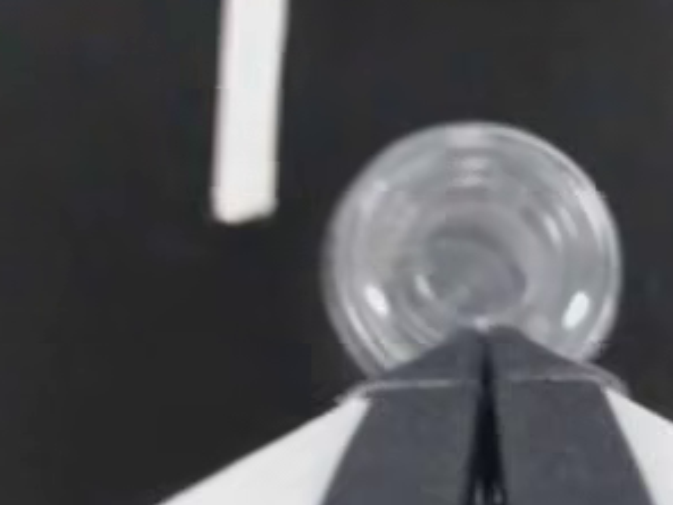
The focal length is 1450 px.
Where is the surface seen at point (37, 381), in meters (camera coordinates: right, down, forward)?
(-0.050, 0.022, 0.251)

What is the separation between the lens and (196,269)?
0.26 meters

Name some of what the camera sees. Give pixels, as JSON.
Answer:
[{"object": "cup", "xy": [471, 246]}]

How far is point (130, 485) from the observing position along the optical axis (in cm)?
24.8

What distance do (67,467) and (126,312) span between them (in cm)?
2.8

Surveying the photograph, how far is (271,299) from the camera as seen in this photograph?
0.25 meters

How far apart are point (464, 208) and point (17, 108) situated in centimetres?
8.5

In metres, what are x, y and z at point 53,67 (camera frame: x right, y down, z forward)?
(-0.049, -0.032, 0.263)

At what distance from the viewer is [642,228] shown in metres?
0.26

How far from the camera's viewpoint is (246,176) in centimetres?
25.9

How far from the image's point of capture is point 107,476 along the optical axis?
0.814ft

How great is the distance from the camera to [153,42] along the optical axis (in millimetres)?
263

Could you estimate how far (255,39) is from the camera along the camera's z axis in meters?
0.26

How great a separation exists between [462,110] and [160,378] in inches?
2.80

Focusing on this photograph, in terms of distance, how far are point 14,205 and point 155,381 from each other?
0.128 ft
